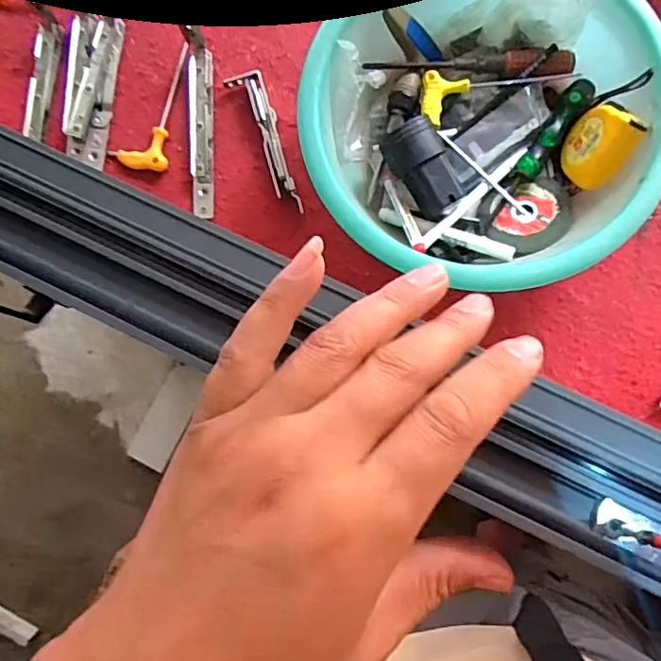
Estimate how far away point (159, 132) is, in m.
0.604
